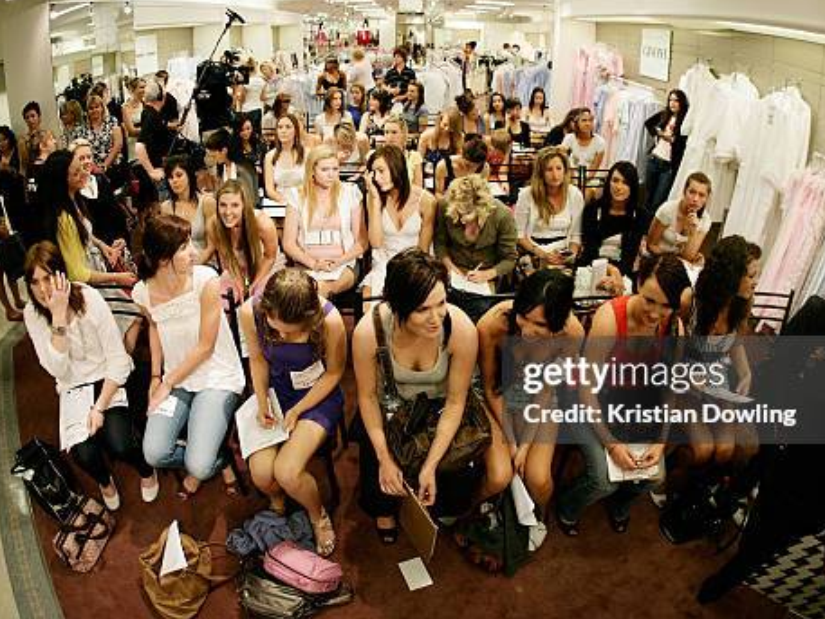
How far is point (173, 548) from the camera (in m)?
2.62
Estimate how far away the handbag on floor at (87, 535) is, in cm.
289.6
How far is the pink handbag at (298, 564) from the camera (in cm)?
261.9
